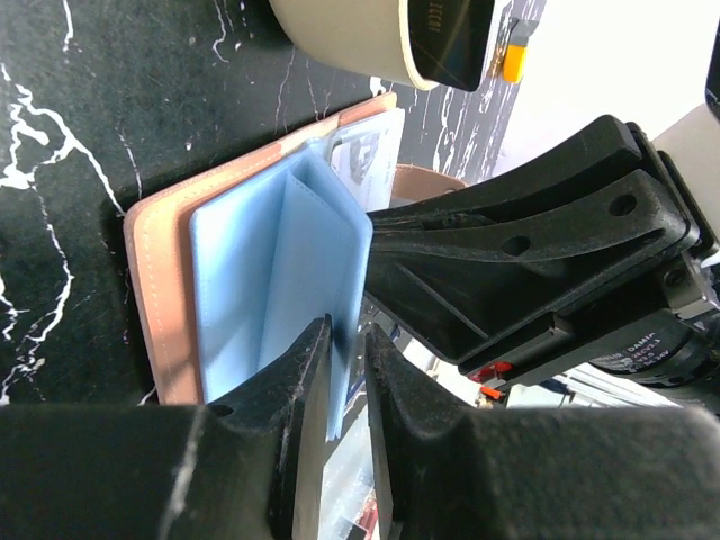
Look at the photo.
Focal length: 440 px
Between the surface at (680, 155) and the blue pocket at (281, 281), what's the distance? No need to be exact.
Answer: 147 millimetres
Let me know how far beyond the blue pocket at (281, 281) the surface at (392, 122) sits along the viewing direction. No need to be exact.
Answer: 53 millimetres
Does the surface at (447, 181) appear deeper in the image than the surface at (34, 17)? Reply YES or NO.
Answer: YES
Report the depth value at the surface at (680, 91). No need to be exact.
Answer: 590 millimetres
